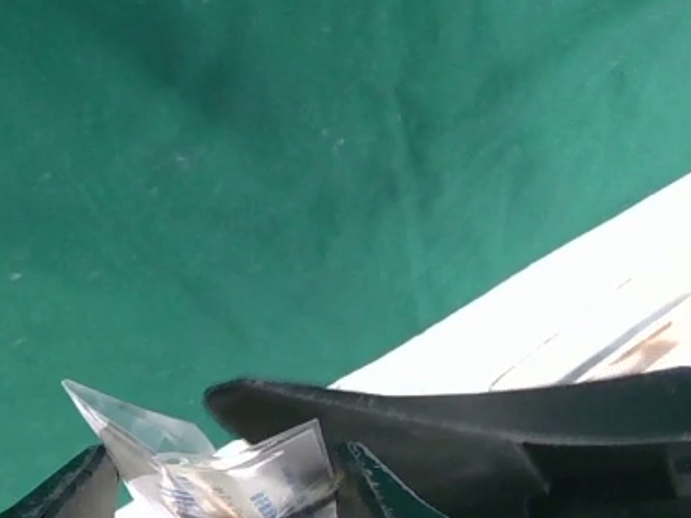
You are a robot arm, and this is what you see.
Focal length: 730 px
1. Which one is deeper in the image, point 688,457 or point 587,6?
Point 587,6
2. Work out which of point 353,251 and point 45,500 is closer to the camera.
Point 45,500
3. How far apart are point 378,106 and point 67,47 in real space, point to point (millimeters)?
119 mm
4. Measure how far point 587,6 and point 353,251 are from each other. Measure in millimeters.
135 mm
